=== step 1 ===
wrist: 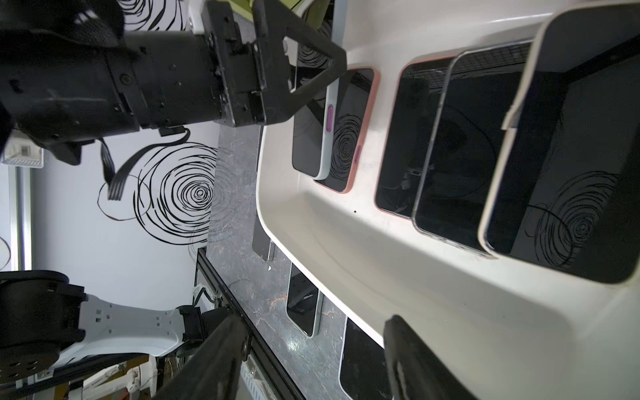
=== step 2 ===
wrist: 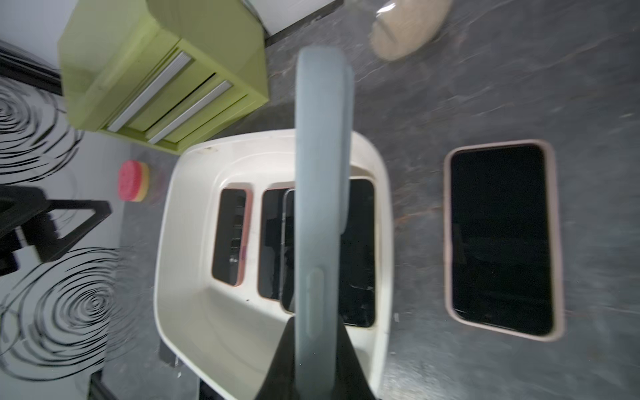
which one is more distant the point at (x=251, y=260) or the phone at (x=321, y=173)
point at (x=251, y=260)

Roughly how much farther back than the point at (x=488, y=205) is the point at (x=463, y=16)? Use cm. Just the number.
3.7

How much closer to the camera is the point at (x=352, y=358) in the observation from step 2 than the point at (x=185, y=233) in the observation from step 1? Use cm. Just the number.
67.4

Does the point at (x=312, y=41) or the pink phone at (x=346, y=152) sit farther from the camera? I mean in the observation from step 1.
pink phone at (x=346, y=152)

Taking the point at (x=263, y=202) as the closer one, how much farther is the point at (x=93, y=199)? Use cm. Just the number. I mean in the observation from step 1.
25.6

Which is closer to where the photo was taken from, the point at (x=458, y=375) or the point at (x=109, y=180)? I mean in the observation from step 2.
point at (x=458, y=375)

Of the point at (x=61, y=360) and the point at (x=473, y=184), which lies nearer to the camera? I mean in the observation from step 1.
point at (x=473, y=184)

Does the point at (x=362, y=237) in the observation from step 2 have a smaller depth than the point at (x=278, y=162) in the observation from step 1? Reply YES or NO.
YES

